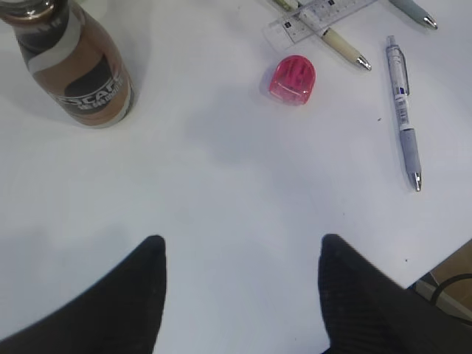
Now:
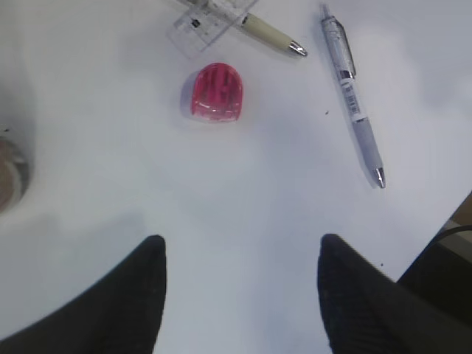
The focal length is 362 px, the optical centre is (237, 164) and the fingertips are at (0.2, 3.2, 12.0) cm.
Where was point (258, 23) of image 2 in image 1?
[336, 37]
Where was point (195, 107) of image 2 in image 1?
[272, 86]
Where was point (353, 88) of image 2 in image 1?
[405, 103]
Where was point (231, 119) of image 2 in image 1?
[299, 103]
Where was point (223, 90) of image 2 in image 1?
[299, 77]
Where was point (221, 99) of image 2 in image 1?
[295, 85]
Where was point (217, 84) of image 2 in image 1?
[295, 72]
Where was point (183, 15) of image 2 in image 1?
[278, 19]
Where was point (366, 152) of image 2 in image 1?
[408, 156]
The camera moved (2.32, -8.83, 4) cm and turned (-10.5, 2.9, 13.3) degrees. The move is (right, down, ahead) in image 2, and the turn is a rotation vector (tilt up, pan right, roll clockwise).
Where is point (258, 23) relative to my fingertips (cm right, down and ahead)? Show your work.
In image 1: (336, 37)
Lens distortion: small
Without the rotation = (336, 37) rotated by (10.5, -2.9, -13.3) degrees = (283, -61)
Disparity in y = -61 - 23 = -84 px
Pixels from centre = -61 - 164 = -225 px
Depth = (focal length * move down - pixels from centre * move ahead) / disparity = (362 * (-8.83) - (-225) * 4) / (-84) = (-3196.46 - (-900)) / (-84) = -2296.46 / (-84) = 27.3 cm
Right of the camera = (x - centre x) * depth / focal length = (258 - 237) * 27.3 / 362 = 1.6 cm
Down from the camera = (y - centre y) * depth / focal length = (23 - 164) * 27.3 / 362 = -10.6 cm
From the fingertips = (right, down, depth) - fingertips = (1.6, -10.6, 27.3) - (0.2, 3.2, 12.0) = (1.4, -13.8, 15.3) cm
If I closed now, would that point be between the fingertips? no
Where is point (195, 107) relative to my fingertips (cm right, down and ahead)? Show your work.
In image 1: (272, 86)
Lens distortion: small
Without the rotation = (272, 86) rotated by (10.5, -2.9, -13.3) degrees = (227, 9)
Disparity in y = 9 - 107 = -98 px
Pixels from centre = 9 - 164 = -155 px
Depth = (focal length * move down - pixels from centre * move ahead) / disparity = (362 * (-8.83) - (-155) * 4) / (-98) = (-3196.46 - (-620)) / (-98) = -2576.46 / (-98) = 26.3 cm
Right of the camera = (x - centre x) * depth / focal length = (195 - 237) * 26.3 / 362 = -3.1 cm
Down from the camera = (y - centre y) * depth / focal length = (107 - 164) * 26.3 / 362 = -4.1 cm
From the fingertips = (right, down, depth) - fingertips = (-3.1, -4.1, 26.3) - (0.2, 3.2, 12.0) = (-3.3, -7.3, 14.3) cm
If I closed now, would that point be between the fingertips? no
